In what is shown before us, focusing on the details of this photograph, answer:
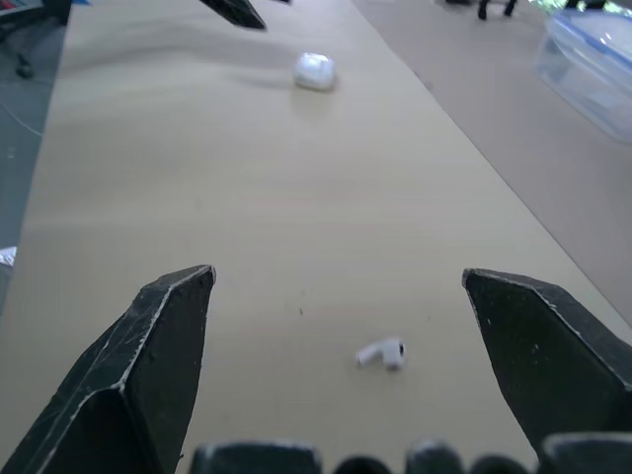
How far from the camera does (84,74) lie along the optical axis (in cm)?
36.5

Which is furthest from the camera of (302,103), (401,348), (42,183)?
(302,103)

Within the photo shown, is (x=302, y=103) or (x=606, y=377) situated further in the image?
(x=302, y=103)

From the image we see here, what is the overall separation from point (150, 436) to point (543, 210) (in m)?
0.347

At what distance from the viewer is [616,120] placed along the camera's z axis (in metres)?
0.427

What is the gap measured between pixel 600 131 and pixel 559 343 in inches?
18.57

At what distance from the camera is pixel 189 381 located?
0.260 feet

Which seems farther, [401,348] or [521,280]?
[401,348]

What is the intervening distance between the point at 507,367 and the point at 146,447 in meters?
0.072

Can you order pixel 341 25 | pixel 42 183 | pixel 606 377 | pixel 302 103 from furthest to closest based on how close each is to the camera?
1. pixel 341 25
2. pixel 302 103
3. pixel 42 183
4. pixel 606 377

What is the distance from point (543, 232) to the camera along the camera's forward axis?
0.307 metres

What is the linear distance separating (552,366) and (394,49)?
49.8cm

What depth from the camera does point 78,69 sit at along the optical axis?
37.0cm

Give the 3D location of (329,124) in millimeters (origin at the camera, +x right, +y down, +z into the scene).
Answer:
(11, -107, 364)

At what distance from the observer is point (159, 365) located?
6.6 centimetres

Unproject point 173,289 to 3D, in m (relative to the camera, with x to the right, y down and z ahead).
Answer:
(-0.028, 0.010, 0.076)

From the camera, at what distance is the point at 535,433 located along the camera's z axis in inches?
2.92

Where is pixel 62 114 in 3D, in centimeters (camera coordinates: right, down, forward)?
(-21.6, -10.5, 32.4)

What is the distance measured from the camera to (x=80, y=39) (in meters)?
0.403

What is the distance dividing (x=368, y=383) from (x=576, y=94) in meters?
0.467

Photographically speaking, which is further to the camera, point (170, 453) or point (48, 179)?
point (48, 179)

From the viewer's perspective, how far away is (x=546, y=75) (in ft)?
1.640
